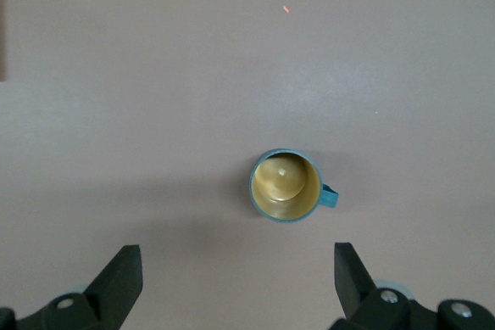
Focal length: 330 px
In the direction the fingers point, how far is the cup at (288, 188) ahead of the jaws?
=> Roughly 29.1cm.
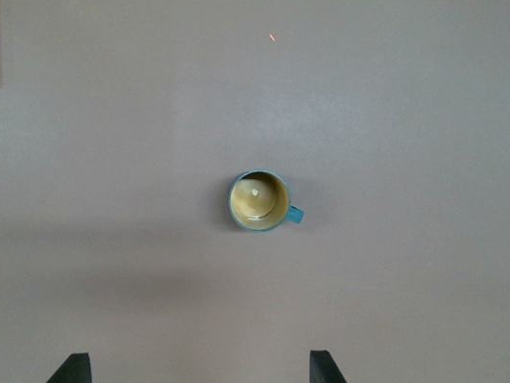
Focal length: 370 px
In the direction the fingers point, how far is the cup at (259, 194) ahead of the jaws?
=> Roughly 42.2cm.
